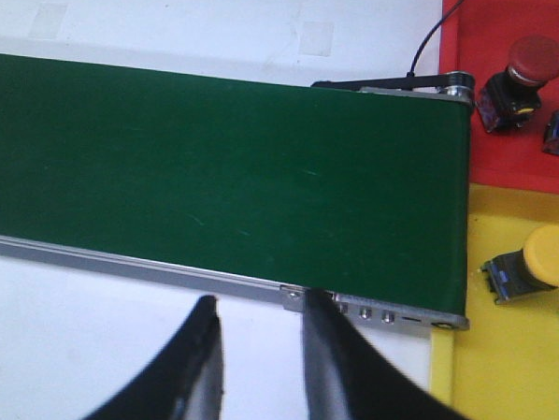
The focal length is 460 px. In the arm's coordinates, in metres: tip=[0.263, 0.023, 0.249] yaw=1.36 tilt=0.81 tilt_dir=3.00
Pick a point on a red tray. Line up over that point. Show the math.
Red tray: pixel (502, 156)
Where the gripper would land: (294, 391)
Offset right in the picture ≈ 0.180 m
Offset up in the picture ≈ 0.176 m
Picture right, in the arm's axes = (cos(yaw), sin(yaw)) = (cos(1.36), sin(1.36)) = (0.209, 0.978)
Picture up, in the arm's axes = (-sin(yaw), cos(yaw)) = (-0.978, 0.209)
Move = offset right × picture right + offset up × picture up = 0.180 × (0.209, 0.978) + 0.176 × (-0.978, 0.209) = (-0.135, 0.213) m
Target = tip + move = (0.263, 0.023) + (-0.135, 0.213) = (0.128, 0.236) m
Distance to move = √((-0.135)² + 0.213²) = 0.252 m
Lined up before the move (within 0.02 m)? 0.252 ≥ 0.02, so no
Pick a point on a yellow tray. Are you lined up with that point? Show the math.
Yellow tray: pixel (511, 363)
Where the gripper would land: (294, 391)
Offset right in the picture ≈ 0.151 m
Offset up in the picture ≈ 0.015 m
Picture right, in the arm's axes = (cos(yaw), sin(yaw)) = (cos(1.36), sin(1.36)) = (0.209, 0.978)
Picture up, in the arm's axes = (-sin(yaw), cos(yaw)) = (-0.978, 0.209)
Move = offset right × picture right + offset up × picture up = 0.151 × (0.209, 0.978) + 0.015 × (-0.978, 0.209) = (0.017, 0.151) m
Target = tip + move = (0.263, 0.023) + (0.017, 0.151) = (0.280, 0.174) m
Distance to move = √(0.017² + 0.151²) = 0.152 m
Lined up (within 0.02 m)? 0.152 ≥ 0.02, so no
